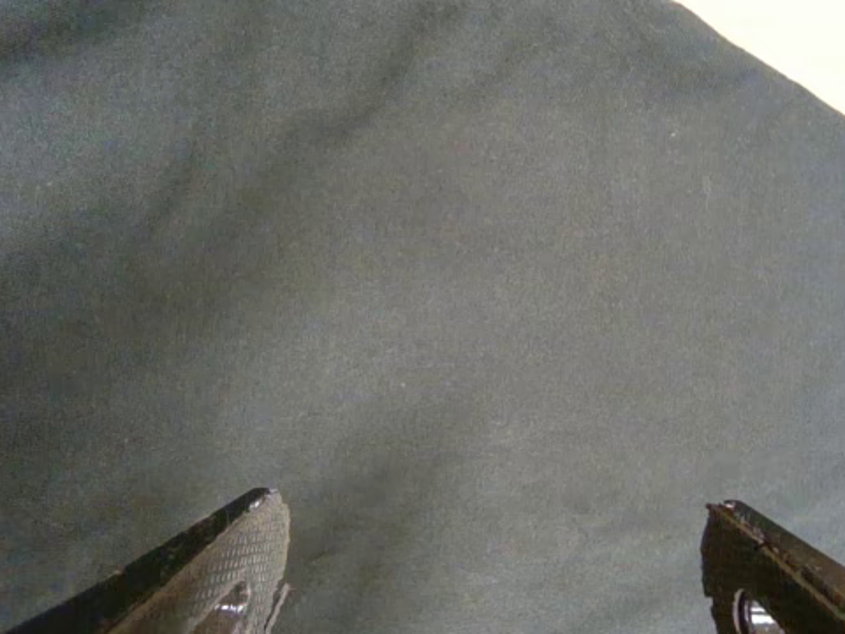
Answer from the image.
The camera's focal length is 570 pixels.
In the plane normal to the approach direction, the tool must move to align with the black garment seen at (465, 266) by 0.012 meters to the left and 0.001 meters up.
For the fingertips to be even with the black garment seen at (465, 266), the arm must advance 0.115 meters.
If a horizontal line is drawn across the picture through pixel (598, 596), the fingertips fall above it.
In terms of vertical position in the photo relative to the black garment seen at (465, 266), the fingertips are further down.
